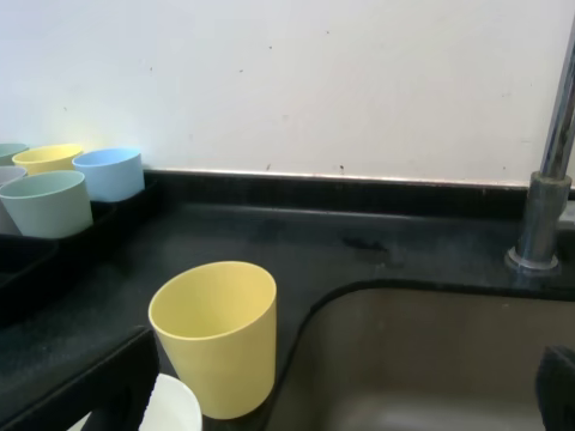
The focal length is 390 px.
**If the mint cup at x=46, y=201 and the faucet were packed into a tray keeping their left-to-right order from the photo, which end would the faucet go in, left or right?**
right

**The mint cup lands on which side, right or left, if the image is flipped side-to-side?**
right

